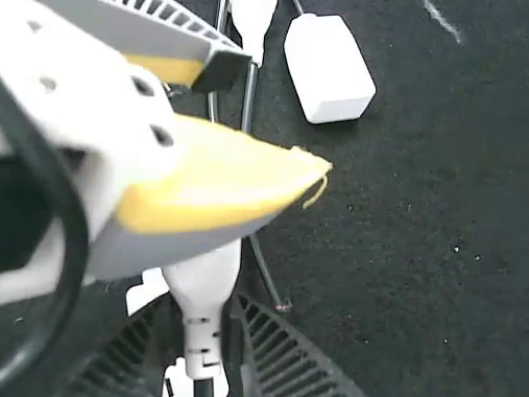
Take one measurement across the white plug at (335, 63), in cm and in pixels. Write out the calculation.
True span ≈ 3.3 cm
Edge pixels: (292, 79), (361, 55)
Apparent span = √((361 - 292)² + (79 - 55)²) = 73 px
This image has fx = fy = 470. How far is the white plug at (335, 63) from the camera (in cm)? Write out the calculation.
Distance from the camera = focal length × true span / apparent span = 470 × 3.3 / 73 = 21.2 cm
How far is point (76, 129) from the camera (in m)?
0.062
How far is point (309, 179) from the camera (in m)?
0.113
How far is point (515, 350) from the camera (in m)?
0.214
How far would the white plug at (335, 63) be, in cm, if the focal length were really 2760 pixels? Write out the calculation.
Distance from the camera = focal length × true span / apparent span = 2760 × 3.3 / 73 = 124.8 cm
